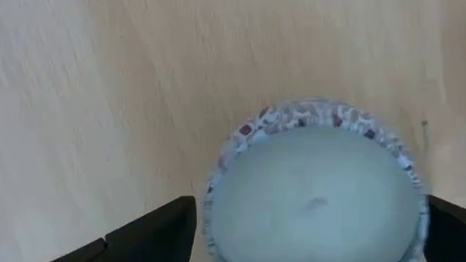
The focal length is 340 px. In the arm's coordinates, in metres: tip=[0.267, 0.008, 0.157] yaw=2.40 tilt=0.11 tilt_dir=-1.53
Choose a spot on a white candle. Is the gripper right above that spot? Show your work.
White candle: at (315, 209)
Spot straight below the gripper: (304, 208)
Gap right in the picture ≈ 0.003 m
Gap up in the picture ≈ 0.007 m
Picture right, in the arm's axes = (cos(yaw), sin(yaw)) = (cos(2.40), sin(2.40)) = (-0.737, 0.675)
Picture up, in the arm's axes = (-sin(yaw), cos(yaw)) = (-0.675, -0.737)
Move = gap right * picture right + gap up * picture up = 0.003 * (-0.737, 0.675) + 0.007 * (-0.675, -0.737) = (-0.007, -0.003) m
Goal = tip + move = (0.267, 0.008) + (-0.007, -0.003) = (0.260, 0.005) m
Length of the move = sqrt((-0.007)^2 + (-0.003)^2) = 0.008 m
Lined up (within 0.02 m)? 0.008 < 0.02, so yes
